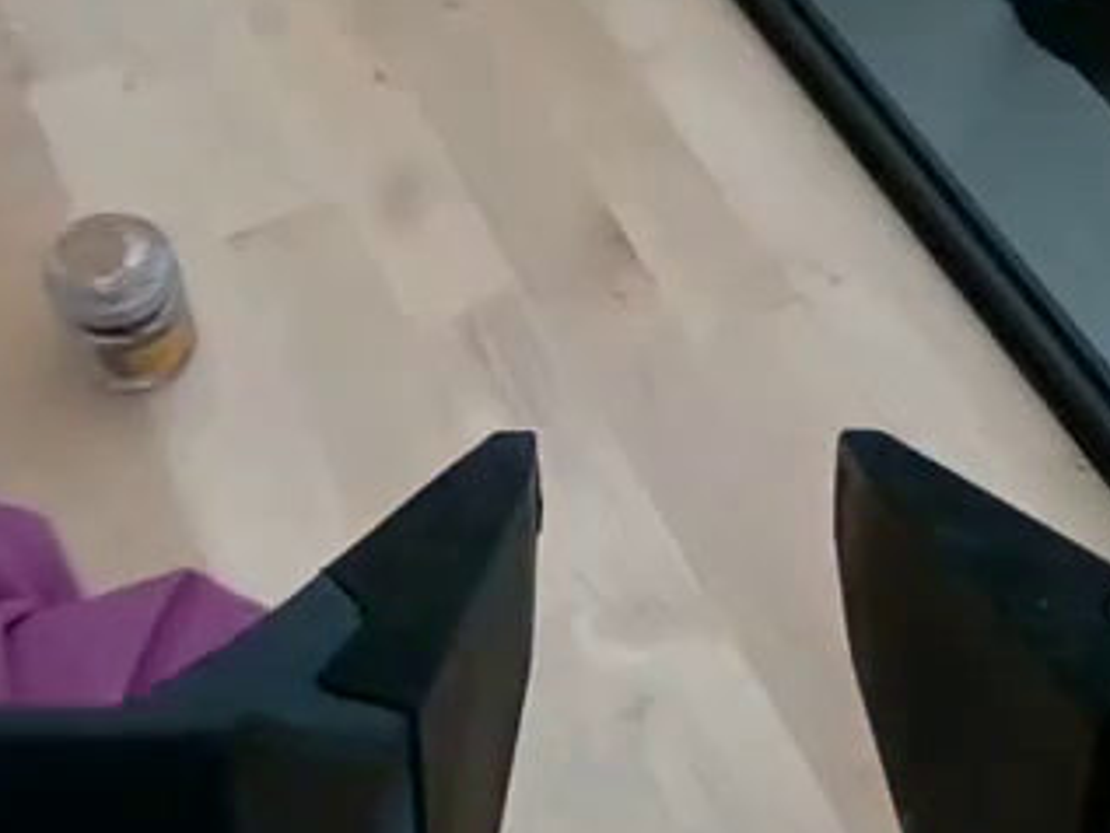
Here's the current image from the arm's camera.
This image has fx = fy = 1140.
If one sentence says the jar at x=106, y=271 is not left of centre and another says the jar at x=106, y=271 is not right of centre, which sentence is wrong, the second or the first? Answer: the first
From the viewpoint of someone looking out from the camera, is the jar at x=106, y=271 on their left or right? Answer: left
